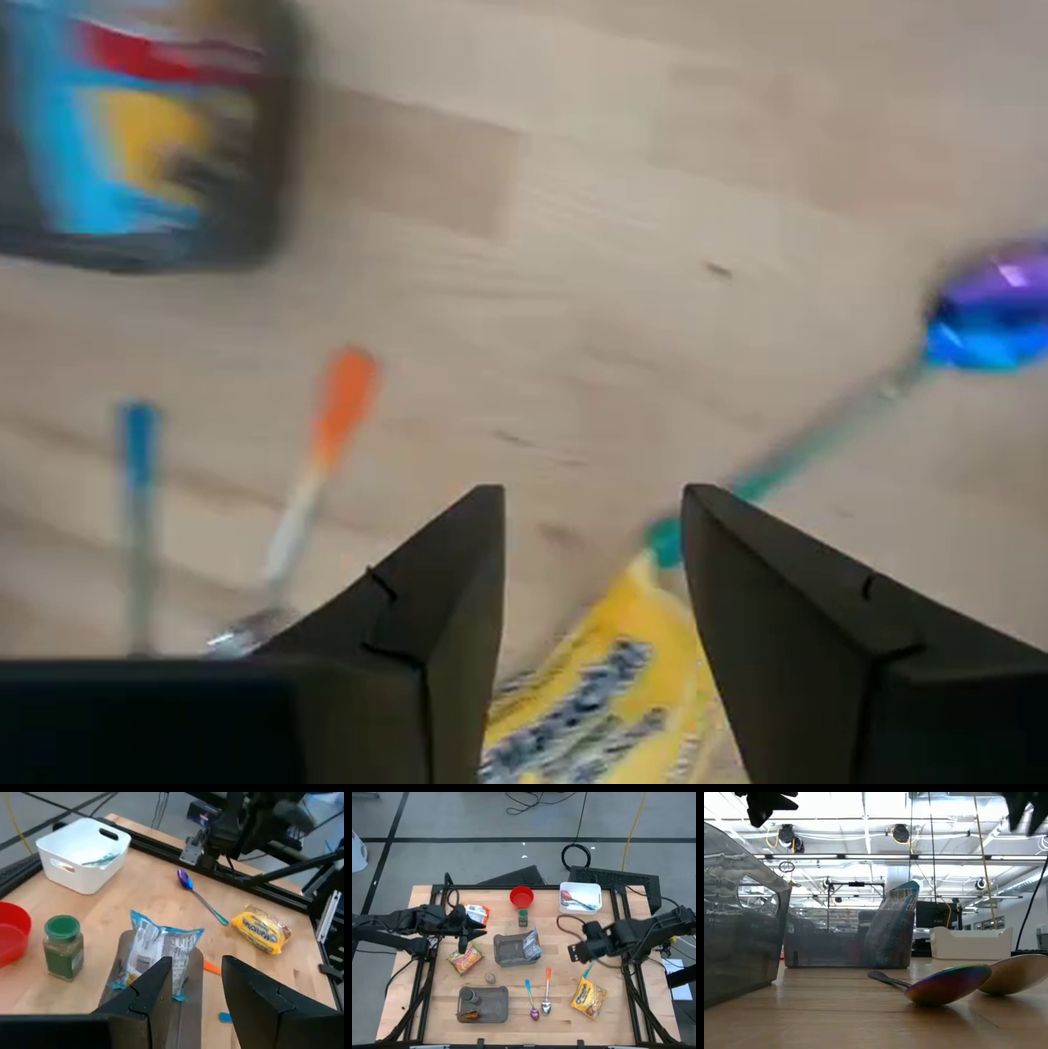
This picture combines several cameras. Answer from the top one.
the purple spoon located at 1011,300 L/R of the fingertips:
right
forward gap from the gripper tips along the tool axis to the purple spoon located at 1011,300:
172 millimeters
